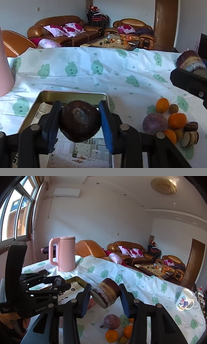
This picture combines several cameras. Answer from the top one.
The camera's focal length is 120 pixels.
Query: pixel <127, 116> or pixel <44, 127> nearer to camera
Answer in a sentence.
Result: Pixel <44, 127> sits closer.
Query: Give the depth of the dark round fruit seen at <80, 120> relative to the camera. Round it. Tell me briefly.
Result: Somewhere near 4 inches.
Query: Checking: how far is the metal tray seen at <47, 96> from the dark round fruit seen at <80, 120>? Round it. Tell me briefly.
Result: About 8 inches.
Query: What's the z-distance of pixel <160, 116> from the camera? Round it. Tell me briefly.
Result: 8 inches from the camera.
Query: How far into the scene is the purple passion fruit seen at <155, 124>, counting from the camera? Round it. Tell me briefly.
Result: Looks like 8 inches.
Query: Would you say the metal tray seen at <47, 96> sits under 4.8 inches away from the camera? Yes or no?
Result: no
